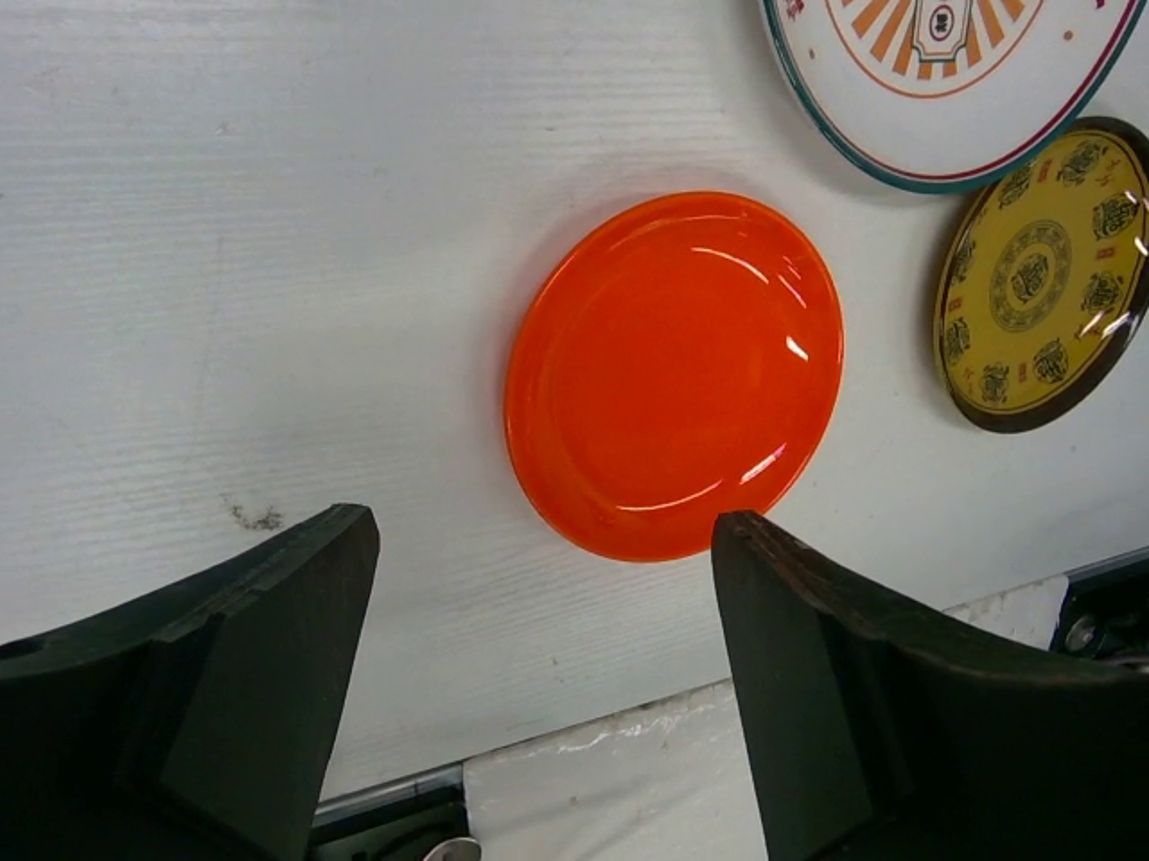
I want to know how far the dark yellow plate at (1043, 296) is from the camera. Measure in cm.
approximately 35.1 centimetres
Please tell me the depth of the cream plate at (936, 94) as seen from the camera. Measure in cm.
approximately 28.5 centimetres
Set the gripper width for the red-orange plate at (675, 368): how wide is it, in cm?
approximately 14.8 centimetres
